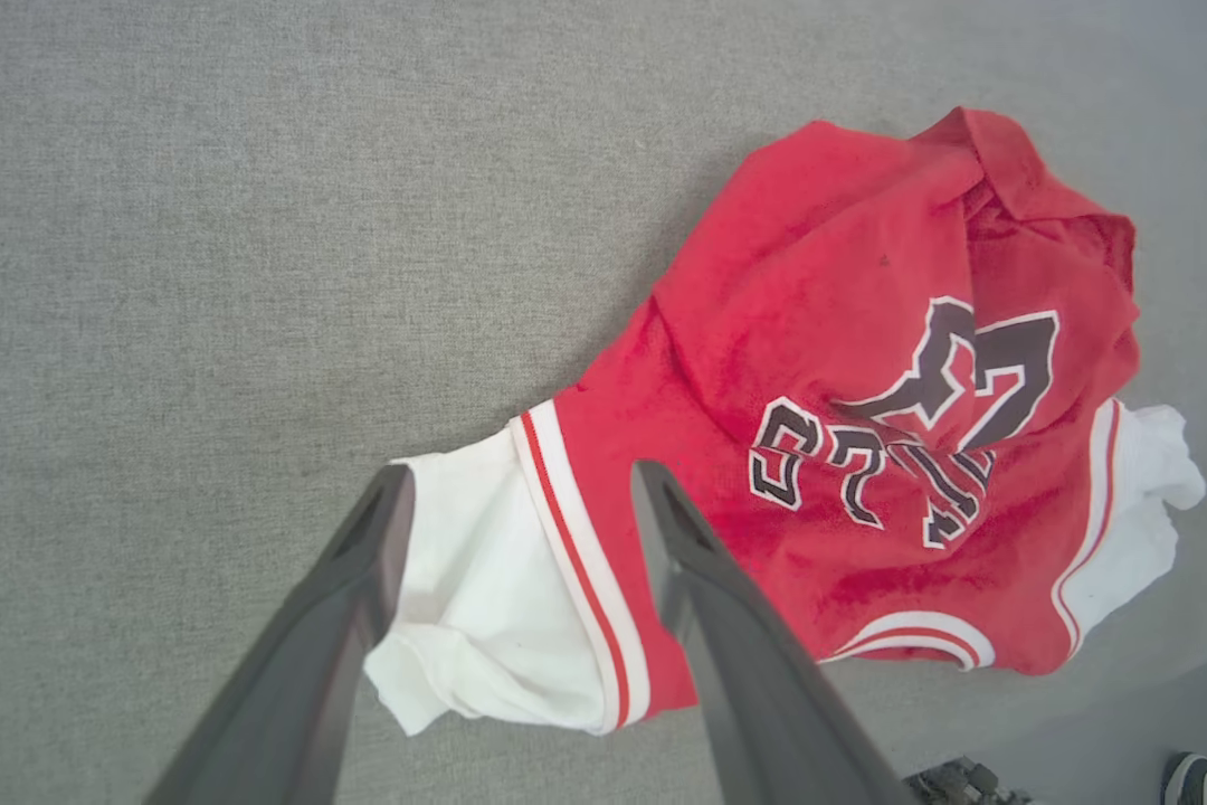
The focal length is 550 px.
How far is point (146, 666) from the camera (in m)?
0.177
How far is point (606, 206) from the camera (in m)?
0.233
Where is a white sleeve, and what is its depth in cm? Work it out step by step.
Pixel: (482, 652)
Edges: (416, 457), (496, 718)
Size in pixels = √((496 − 416)² + (718 − 457)²) = 273 px
Real size ≈ 9.0 cm
Distance from the camera = focal length × real size / size in pixels = 550 × 9.0 / 273 = 18.1 cm
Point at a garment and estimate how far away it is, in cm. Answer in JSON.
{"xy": [870, 361], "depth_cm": 18.9}
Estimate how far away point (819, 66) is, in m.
0.286
